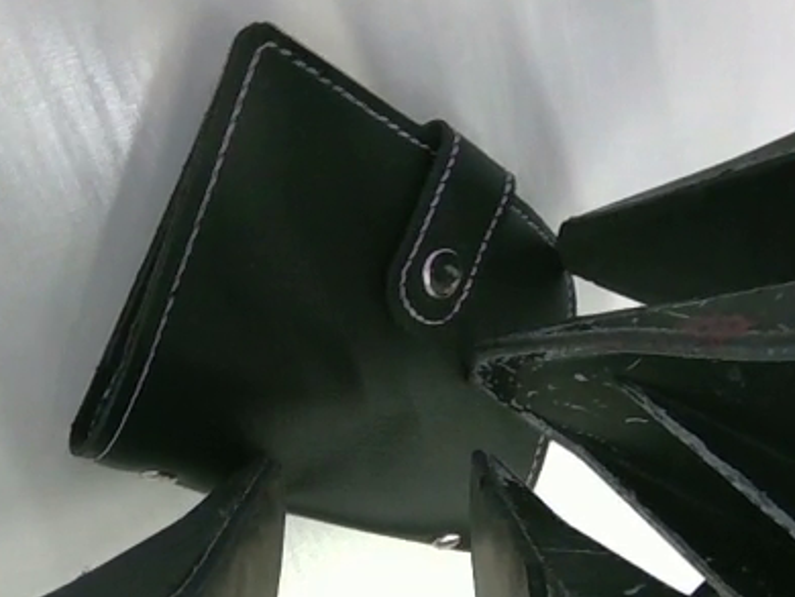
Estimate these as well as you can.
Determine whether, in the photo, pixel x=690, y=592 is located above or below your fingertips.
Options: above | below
below
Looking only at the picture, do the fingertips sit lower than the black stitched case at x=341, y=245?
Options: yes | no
yes
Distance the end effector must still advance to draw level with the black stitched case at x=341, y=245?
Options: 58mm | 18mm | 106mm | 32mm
32mm
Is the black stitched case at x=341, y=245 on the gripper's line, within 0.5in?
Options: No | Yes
No
